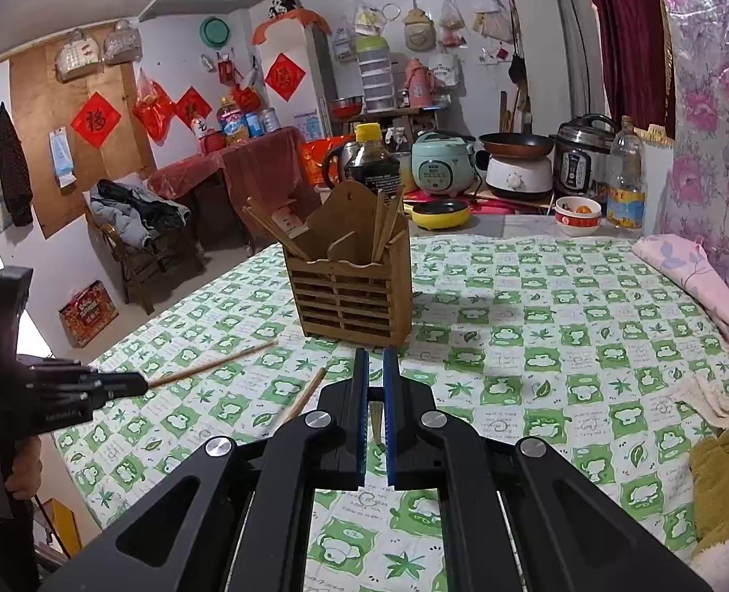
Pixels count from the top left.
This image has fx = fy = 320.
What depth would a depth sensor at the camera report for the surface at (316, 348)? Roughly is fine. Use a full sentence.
From the lens, the surface at (316, 348) is about 42 centimetres away.
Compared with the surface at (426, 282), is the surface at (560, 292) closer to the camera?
yep
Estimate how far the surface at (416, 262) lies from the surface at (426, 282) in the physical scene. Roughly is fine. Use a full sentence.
In the real scene, the surface at (426, 282) and the surface at (416, 262) are separated by 9 centimetres, point to point.
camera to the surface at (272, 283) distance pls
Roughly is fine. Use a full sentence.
The surface at (272, 283) appears at a camera distance of 61 centimetres.
